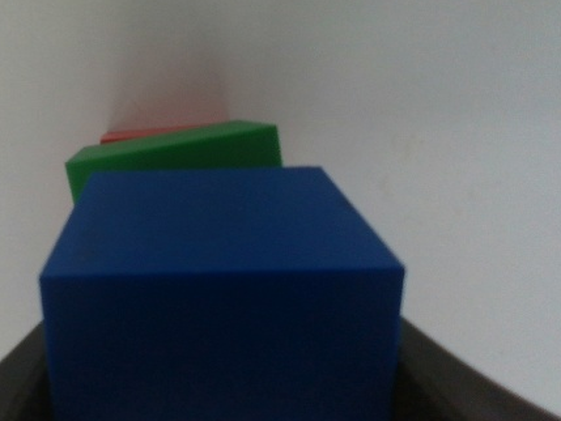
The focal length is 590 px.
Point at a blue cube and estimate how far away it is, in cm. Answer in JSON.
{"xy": [221, 279], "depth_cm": 9.4}
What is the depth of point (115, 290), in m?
0.092
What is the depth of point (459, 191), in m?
0.240
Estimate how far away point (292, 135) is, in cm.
23.3
